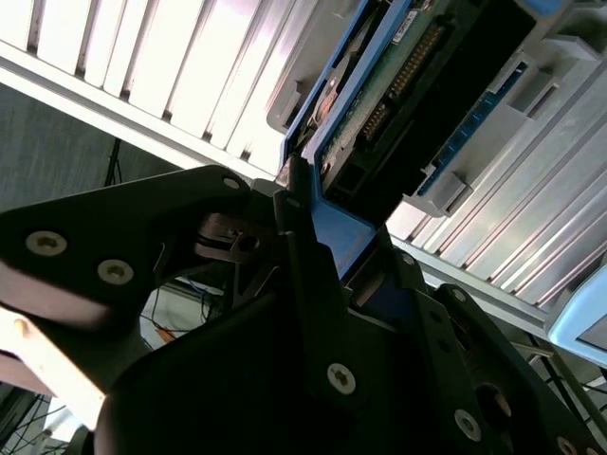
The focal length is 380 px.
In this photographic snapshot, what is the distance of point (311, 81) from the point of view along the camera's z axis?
12.73 inches

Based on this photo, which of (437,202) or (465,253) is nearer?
(437,202)

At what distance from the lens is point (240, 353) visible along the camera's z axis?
0.233 ft

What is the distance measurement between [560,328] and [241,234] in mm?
459

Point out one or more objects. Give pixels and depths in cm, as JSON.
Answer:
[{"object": "disk", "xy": [417, 66], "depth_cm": 11.5}]

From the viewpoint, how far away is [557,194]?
1.260 feet

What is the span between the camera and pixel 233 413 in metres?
0.06

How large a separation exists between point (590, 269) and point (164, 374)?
516 millimetres

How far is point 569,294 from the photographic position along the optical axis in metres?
0.42

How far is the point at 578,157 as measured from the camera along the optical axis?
1.192 feet

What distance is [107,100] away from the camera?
33.7cm

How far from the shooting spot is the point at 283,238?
0.10 meters

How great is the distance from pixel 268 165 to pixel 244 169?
0.082 feet

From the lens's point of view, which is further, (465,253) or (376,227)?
(465,253)

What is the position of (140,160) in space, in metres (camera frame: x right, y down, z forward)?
(-0.529, -0.209, 1.226)

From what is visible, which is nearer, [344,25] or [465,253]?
[344,25]

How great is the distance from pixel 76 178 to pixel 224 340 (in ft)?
4.66

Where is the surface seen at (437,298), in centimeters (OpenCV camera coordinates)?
(4.5, 2.5, 12.5)
